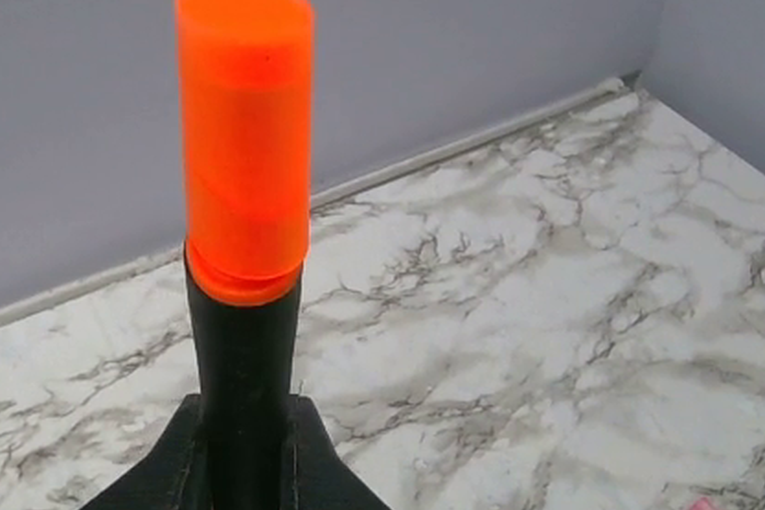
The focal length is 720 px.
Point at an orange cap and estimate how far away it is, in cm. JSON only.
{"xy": [247, 28], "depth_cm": 7.6}
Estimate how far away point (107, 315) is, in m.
0.553
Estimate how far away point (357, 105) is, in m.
0.604
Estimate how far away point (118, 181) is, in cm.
53.8
